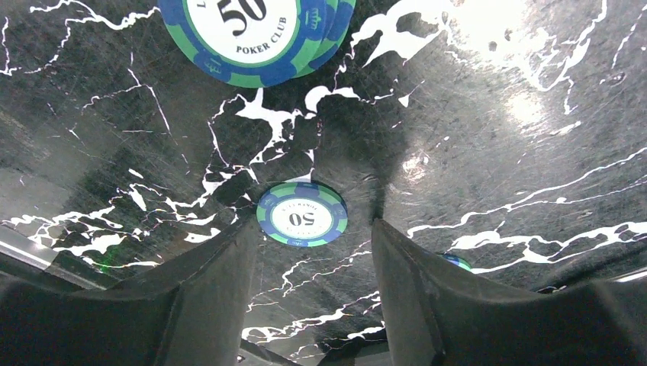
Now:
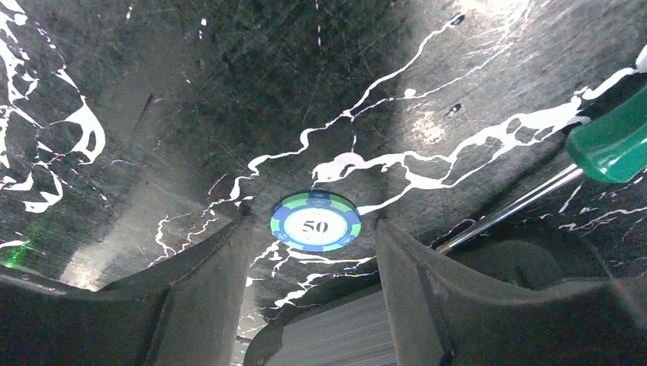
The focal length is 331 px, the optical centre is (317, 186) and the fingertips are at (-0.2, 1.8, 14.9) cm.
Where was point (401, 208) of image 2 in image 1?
[505, 273]
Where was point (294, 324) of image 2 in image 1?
[365, 357]
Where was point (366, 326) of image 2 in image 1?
out of view
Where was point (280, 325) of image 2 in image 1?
[349, 356]
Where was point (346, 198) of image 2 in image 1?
[468, 262]
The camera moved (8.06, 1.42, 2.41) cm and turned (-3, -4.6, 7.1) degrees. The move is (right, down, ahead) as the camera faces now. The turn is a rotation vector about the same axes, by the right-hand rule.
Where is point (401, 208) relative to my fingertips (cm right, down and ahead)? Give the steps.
Same point in image 1: (505, 273)
Lens distortion: small
Without the rotation = (505, 273) rotated by (3, 4.6, -7.1) degrees = (548, 232)
Parallax in x = 548 - 401 = 147 px
Pixels from centre = 548 - 317 = 231 px
Depth = (focal length * move right - pixels from centre * move ahead) / parallax = (331 * 8.06 - 231 * 2.41) / 147 = (2667.86 - 556.71) / 147 = 2111.15 / 147 = 14.4 cm
Right of the camera = (x - centre x) * depth / focal length = (401 - 317) * 14.4 / 331 = 3.7 cm
Down from the camera = (y - centre y) * depth / focal length = (208 - 186) * 14.4 / 331 = 1.0 cm
Offset = (right, down, depth) - fingertips = (3.7, 1.0, 14.4) - (-0.2, 1.8, 14.9) = (3.9, -0.8, -0.5) cm
Between the fingers? maybe
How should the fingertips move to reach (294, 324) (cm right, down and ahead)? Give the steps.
Same point in image 1: (365, 357)
Lens distortion: small
Without the rotation = (365, 357) rotated by (3, 4.6, -7.1) degrees = (411, 330)
Parallax in x = 411 - 294 = 117 px
Pixels from centre = 411 - 317 = 94 px
Depth = (focal length * move right - pixels from centre * move ahead) / parallax = (331 * 8.06 - 94 * 2.41) / 117 = (2667.86 - 226.54) / 117 = 2441.32 / 117 = 20.9 cm
Right of the camera = (x - centre x) * depth / focal length = (294 - 317) * 20.9 / 331 = -1.5 cm
Down from the camera = (y - centre y) * depth / focal length = (324 - 186) * 20.9 / 331 = 8.7 cm
Offset = (right, down, depth) - fingertips = (-1.5, 8.7, 20.9) - (-0.2, 1.8, 14.9) = (-1.3, 6.9, 6.0) cm
Between the fingers? no
